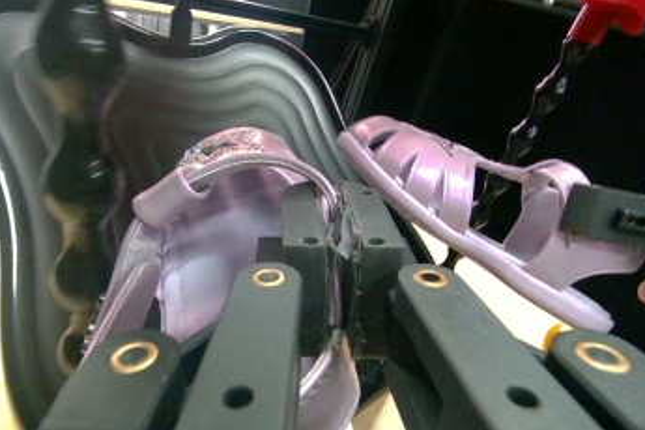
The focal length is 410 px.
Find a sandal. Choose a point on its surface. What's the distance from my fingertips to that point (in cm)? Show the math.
Where the fingertips would meet: pixel (336, 229), depth ≈ 11.2 cm
Sandal: pixel (417, 167), depth ≈ 20.6 cm
Ahead = object depth - fingertip depth = 20.6 - 11.2 = 9.4 cm
Right of the fingertips ≈ 5.0 cm
Down from the fingertips ≈ -3.0 cm
Distance = √(ahead² + right² + down²) = √(9.4² + 5.0² + (-3.0)²) = 11.1 cm
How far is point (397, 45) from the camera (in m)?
1.416
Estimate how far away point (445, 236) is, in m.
0.210
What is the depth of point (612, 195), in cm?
18.6
